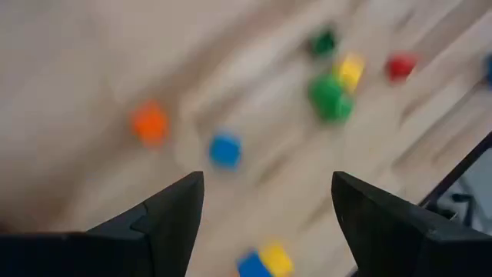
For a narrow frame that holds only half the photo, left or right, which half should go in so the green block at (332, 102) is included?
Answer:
Right.
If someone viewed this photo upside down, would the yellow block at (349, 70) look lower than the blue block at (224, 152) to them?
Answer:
Yes.
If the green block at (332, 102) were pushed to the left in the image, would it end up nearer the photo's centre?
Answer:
Yes.
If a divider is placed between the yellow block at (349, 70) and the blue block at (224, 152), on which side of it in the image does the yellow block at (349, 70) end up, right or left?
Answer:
Right.
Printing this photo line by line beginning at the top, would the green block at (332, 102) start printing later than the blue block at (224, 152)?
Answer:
No.
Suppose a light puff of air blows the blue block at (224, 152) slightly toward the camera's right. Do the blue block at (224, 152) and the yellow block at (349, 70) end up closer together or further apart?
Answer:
Closer together.
